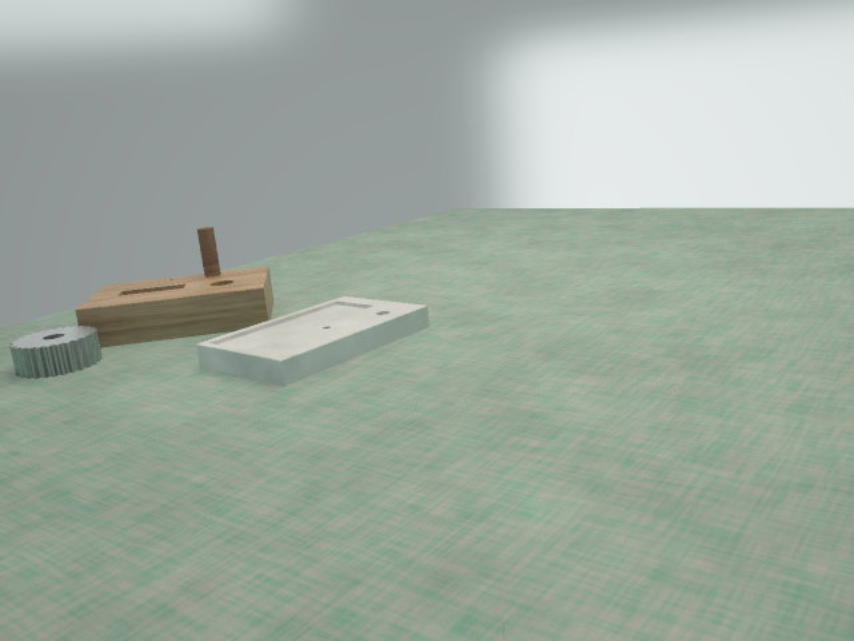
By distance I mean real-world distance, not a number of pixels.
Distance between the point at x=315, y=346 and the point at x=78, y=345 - 18.8 centimeters
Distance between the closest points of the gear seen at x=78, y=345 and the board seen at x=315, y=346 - 9.2 centimeters
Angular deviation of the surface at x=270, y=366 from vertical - 1°
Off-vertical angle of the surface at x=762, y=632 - 90°
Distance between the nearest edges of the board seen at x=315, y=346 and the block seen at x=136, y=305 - 3.9 centimeters
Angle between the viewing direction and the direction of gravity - 75°
